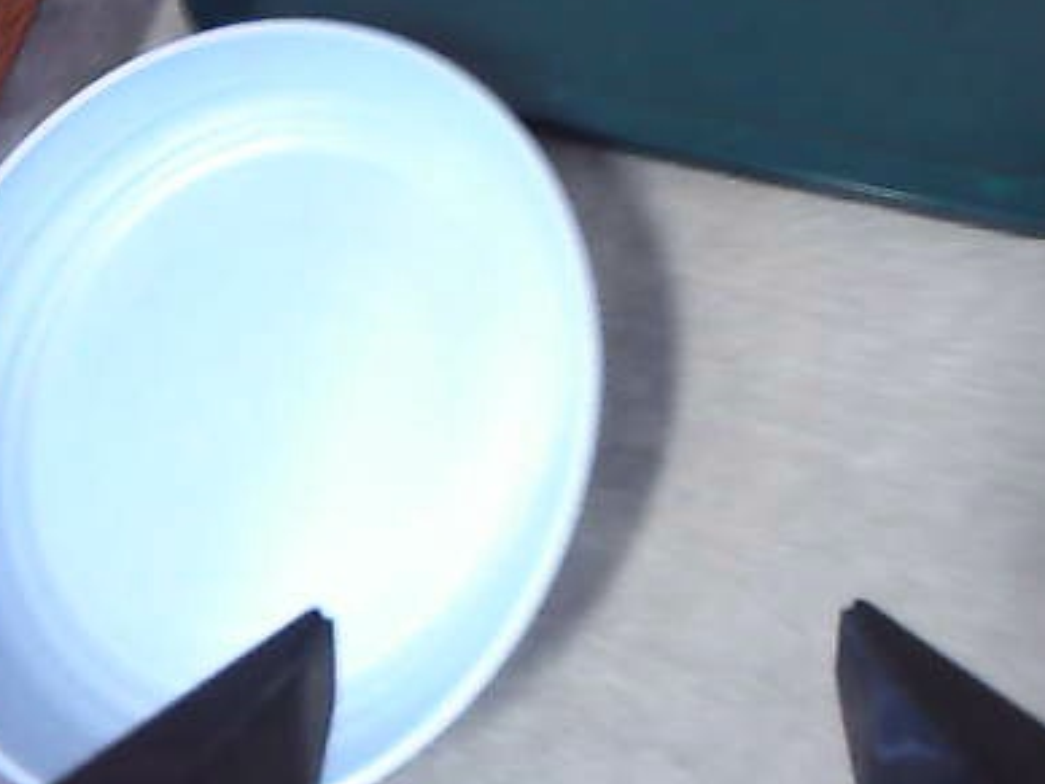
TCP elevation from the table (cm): 15
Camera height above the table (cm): 27
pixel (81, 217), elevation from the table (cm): 2
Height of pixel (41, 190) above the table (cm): 3
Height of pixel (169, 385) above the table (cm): 0
